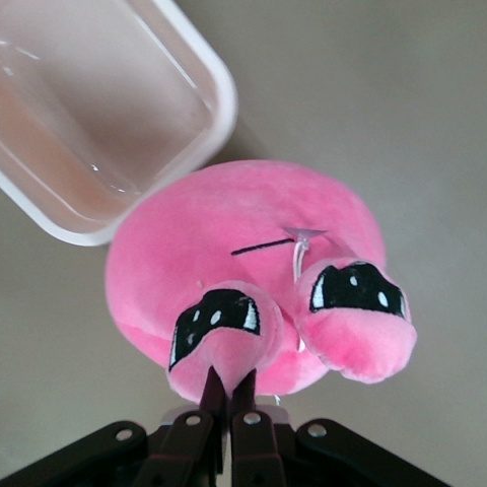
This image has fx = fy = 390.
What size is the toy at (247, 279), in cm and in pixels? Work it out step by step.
Physical size ≈ 16.2 cm
Endpoints: (107, 297), (385, 262)
Size in pixels = √((385 − 107)² + (297 − 262)²) = 280 px
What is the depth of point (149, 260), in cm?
22.2
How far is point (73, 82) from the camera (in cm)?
49.0
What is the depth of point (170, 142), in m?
0.50
